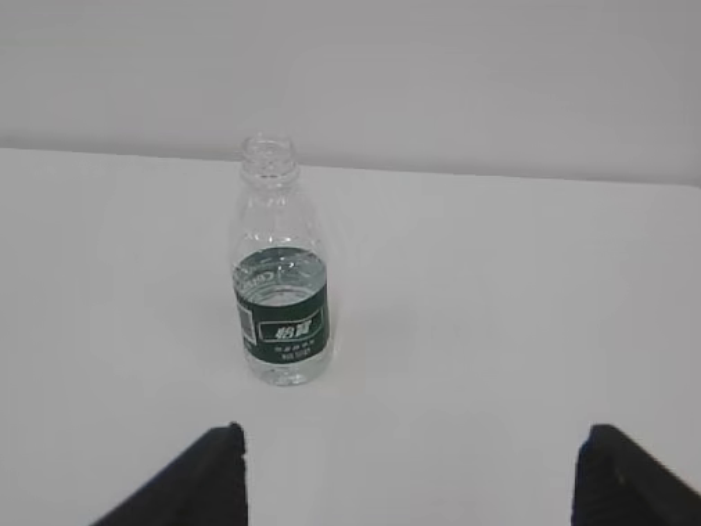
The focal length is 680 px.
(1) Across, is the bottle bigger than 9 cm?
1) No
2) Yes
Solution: 1
